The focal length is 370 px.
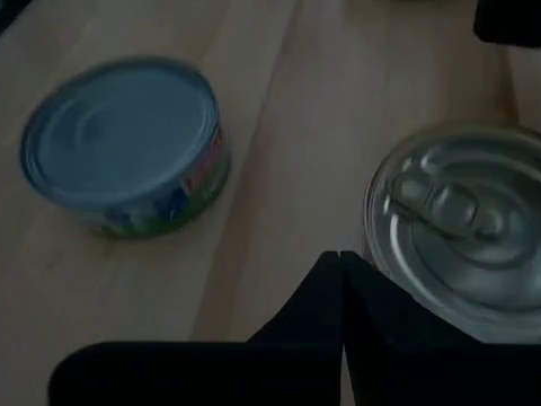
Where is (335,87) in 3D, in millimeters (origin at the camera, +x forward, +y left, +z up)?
(209, -38, 67)

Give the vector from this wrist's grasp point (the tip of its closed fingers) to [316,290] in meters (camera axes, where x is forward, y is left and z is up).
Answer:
(-0.031, 0.011, 0.001)

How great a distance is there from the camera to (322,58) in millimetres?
223

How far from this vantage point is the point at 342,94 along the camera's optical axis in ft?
0.67

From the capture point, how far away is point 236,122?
7.97 inches

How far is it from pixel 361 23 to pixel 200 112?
0.14m

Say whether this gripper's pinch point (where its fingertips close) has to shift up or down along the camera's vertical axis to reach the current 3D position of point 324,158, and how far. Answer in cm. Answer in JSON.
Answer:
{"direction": "up", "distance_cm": 4.2}

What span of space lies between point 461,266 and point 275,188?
8.9 centimetres

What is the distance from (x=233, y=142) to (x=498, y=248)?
13.4 centimetres

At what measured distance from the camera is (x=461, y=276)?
13.8 cm

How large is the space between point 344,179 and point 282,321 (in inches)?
4.72

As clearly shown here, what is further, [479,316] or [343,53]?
[343,53]

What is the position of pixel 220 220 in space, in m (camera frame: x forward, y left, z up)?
(0.171, 0.023, -0.008)

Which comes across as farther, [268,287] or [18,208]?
[18,208]

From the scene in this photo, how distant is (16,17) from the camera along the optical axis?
28.1cm

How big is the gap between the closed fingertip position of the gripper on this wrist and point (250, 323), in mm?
54

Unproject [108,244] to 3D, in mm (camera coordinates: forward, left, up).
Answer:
(171, 73, -19)

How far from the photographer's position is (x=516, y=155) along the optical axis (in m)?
0.15

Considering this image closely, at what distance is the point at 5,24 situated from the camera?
277 millimetres

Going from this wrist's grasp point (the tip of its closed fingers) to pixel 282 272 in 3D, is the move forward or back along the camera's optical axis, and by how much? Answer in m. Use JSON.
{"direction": "forward", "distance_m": 0.046}

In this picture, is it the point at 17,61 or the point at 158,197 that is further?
the point at 17,61

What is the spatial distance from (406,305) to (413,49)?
0.20 meters

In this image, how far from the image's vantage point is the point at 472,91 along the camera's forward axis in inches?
7.68

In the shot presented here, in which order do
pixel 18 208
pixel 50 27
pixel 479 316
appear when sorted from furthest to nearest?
pixel 50 27
pixel 18 208
pixel 479 316

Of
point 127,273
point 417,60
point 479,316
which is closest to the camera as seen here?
point 479,316

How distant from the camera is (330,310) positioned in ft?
0.22

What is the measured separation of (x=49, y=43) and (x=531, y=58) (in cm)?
31.1
